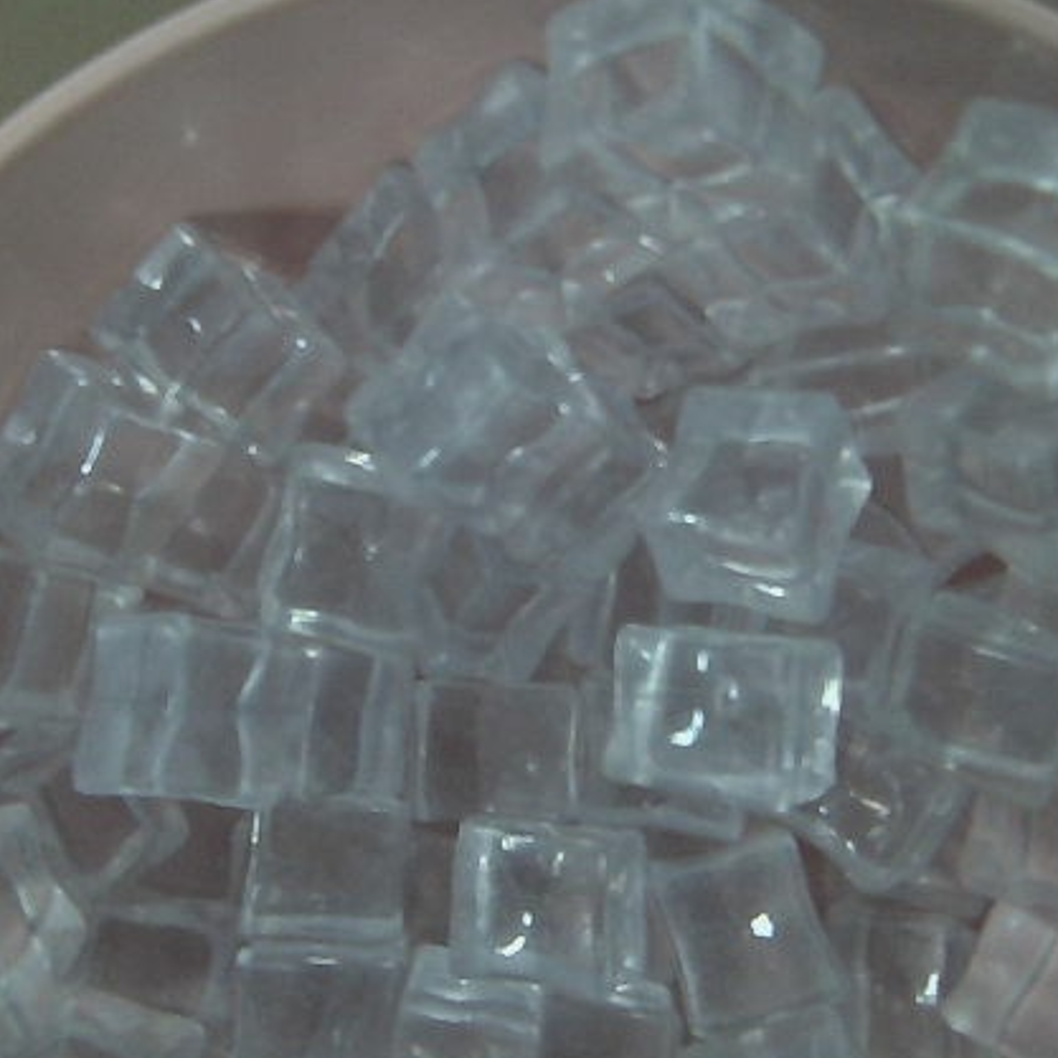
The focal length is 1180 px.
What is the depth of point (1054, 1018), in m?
0.15
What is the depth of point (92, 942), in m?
0.16
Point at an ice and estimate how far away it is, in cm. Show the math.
Pixel: (757, 496)
Edges: (735, 602), (774, 392)
Size in pixels = √((774 − 735)² + (602 − 392)²) = 214 px
Physical size ≈ 2.7 cm
Distance from the camera = focal length × physical size / size in pixels = 1180 × 2.7 / 214 = 14.9 cm
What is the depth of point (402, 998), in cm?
15.8
